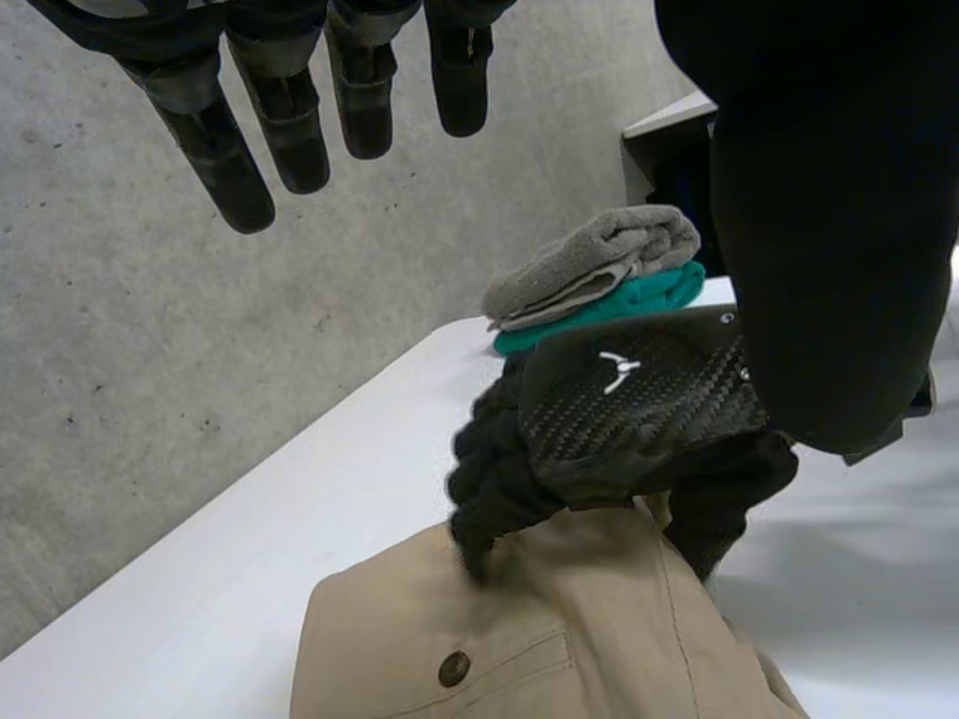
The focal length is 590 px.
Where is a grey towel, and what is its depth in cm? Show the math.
Position in the image: (645, 238)
Edges: (483, 307), (686, 219)
Size in the image = sqrt((686 - 483)**2 + (307 - 219)**2) = 221 px
True size ~ 24.8 cm
Depth = focal length * true size / size in the image = 590 * 24.8 / 221 = 66.2 cm
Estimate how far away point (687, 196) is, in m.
1.804
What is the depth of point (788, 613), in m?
0.284
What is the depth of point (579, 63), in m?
1.485
